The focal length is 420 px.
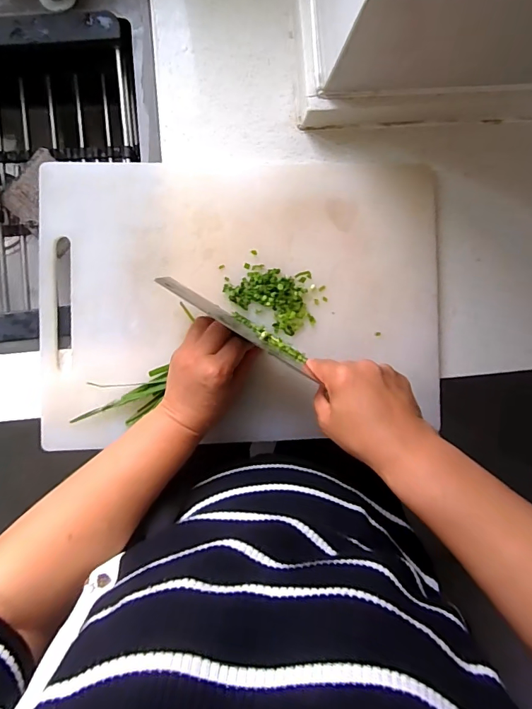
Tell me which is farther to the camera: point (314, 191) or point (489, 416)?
point (489, 416)

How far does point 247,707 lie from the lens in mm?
212

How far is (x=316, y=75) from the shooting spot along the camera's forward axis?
407 mm

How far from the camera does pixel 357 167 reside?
0.46 meters

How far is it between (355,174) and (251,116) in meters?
0.14

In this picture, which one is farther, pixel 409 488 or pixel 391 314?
pixel 391 314

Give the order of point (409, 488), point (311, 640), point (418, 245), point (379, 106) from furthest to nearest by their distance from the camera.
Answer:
1. point (418, 245)
2. point (379, 106)
3. point (409, 488)
4. point (311, 640)

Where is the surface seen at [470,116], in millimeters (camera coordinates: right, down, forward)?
(243, -284, 461)

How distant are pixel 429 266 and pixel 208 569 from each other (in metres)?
0.39

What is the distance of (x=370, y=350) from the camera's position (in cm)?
49.5

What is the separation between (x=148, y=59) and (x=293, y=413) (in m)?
0.44

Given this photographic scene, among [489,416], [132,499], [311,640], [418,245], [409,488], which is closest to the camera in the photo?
[311,640]

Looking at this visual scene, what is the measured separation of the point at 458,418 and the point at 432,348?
42.97 inches

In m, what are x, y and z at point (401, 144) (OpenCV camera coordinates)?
(0.166, -0.258, 0.480)

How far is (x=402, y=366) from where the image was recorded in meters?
0.50

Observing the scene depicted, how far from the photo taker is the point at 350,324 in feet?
1.60

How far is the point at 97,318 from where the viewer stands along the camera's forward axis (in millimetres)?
454

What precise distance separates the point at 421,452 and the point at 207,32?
0.49 meters

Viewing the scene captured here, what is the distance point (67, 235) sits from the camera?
0.44 meters

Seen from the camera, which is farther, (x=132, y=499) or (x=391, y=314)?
(x=391, y=314)

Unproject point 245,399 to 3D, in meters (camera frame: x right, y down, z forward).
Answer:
(-0.022, 0.044, 0.486)

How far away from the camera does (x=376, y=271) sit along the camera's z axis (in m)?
0.48

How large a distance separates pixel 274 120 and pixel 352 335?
26.6cm
